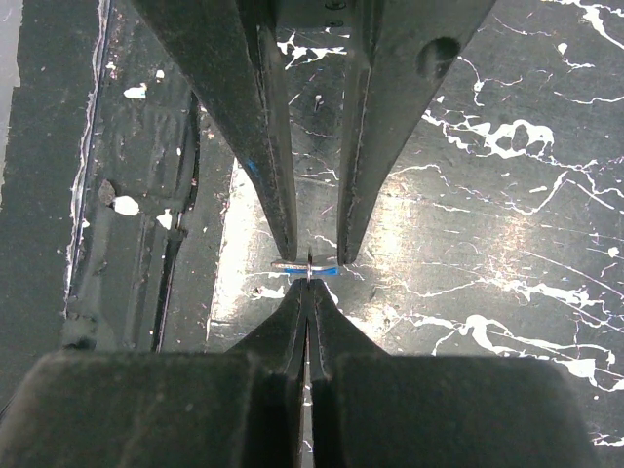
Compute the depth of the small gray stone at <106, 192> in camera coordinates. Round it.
26 centimetres

